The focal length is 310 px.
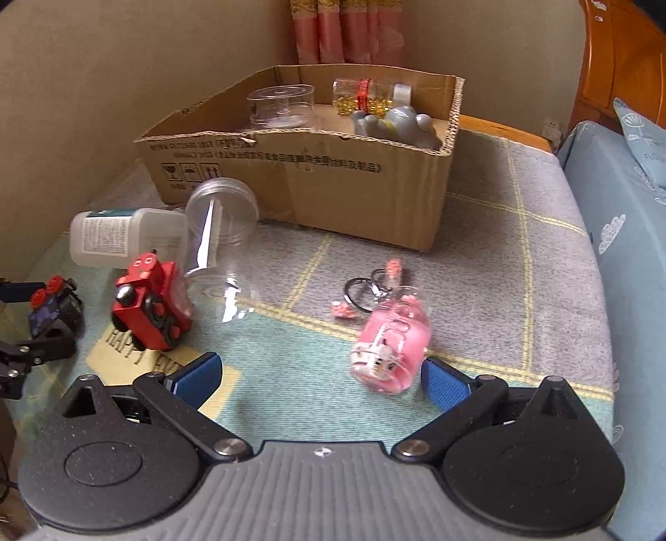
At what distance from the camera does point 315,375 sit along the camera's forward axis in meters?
0.160

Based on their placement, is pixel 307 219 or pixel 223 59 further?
pixel 223 59

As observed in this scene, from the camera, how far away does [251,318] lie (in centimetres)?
18.7

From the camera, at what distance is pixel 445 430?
62mm

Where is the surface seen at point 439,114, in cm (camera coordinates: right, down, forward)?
(14.7, -21.4, 32.6)

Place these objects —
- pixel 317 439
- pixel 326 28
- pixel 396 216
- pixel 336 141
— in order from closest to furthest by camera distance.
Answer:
pixel 317 439
pixel 336 141
pixel 396 216
pixel 326 28

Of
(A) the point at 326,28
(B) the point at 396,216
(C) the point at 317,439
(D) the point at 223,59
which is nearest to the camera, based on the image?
(C) the point at 317,439

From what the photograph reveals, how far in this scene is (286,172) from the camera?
0.623 ft

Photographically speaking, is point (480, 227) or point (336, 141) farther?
point (480, 227)

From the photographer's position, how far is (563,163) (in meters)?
0.849

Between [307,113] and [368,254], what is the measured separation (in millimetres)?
212

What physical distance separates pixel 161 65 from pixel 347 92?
0.306 metres

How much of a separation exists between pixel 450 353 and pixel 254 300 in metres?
0.121

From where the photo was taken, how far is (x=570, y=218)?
219mm

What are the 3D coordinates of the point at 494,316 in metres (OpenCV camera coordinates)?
(0.106, 0.019, 0.169)

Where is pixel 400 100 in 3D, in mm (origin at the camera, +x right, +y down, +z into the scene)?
(89, -211, 301)

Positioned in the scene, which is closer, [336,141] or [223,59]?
[336,141]

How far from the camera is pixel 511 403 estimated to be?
0.256 ft

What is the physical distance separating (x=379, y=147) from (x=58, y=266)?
0.336 m

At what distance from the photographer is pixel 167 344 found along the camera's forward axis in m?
0.162

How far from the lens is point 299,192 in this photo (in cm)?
20.0

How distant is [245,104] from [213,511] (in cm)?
39.9

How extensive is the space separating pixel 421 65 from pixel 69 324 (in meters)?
1.413
